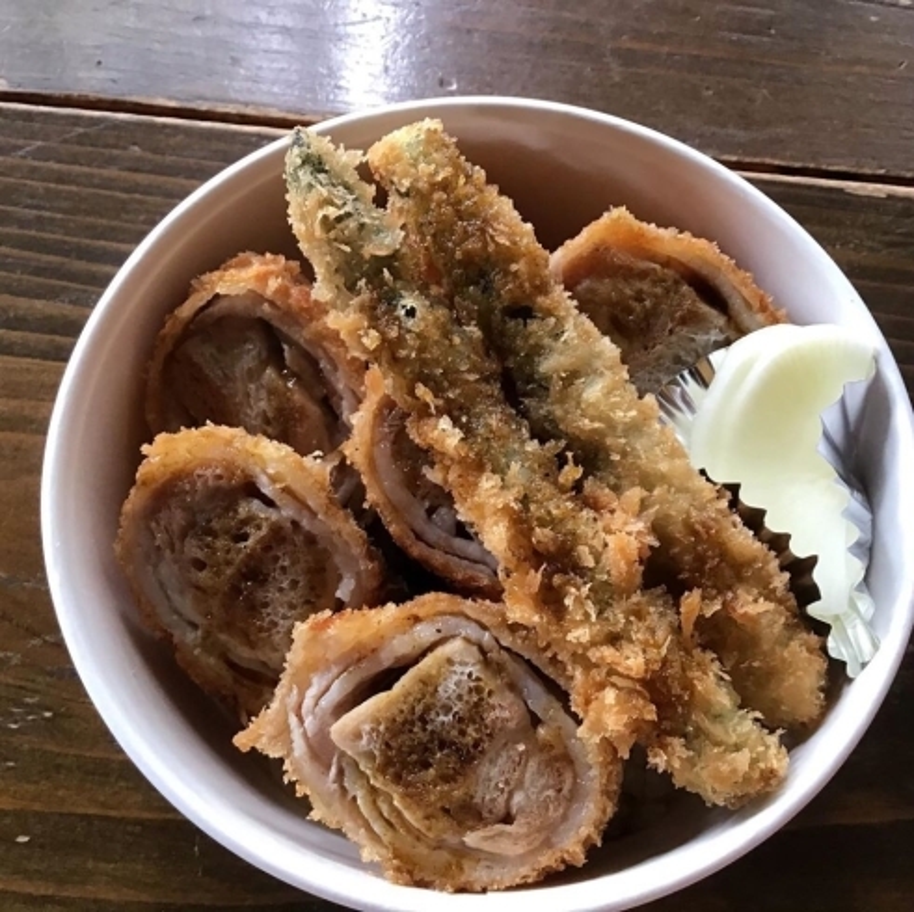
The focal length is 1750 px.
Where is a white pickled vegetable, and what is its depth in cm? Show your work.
Pixel: (788, 456)
Edges: (762, 330), (851, 672)
Span in pixels = √((851 - 762)² + (672 - 330)²) = 353 px
Actual span ≈ 5.3 cm
Distance from the camera = focal length × actual span / span in pixels = 1750 × 5.3 / 353 = 26.3 cm
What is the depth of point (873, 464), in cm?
26.5
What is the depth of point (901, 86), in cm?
31.7
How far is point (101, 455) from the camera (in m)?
0.276
